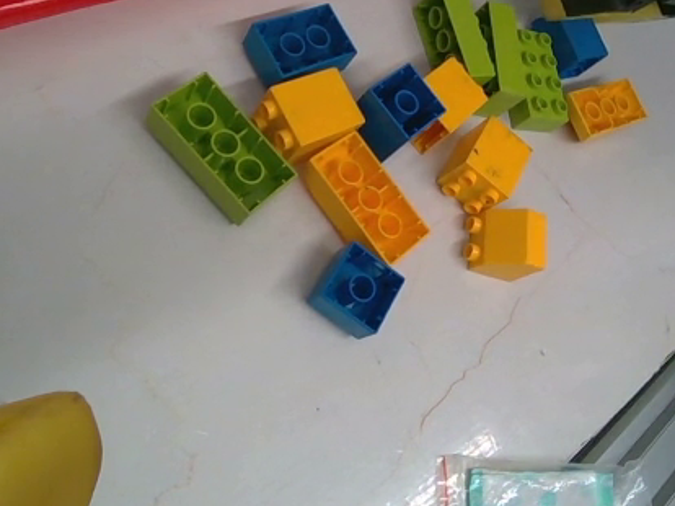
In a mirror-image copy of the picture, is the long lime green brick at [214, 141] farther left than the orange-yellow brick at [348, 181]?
no

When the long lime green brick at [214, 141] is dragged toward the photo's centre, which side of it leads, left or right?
right

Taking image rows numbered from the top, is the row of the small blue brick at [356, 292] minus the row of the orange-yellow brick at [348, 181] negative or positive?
positive

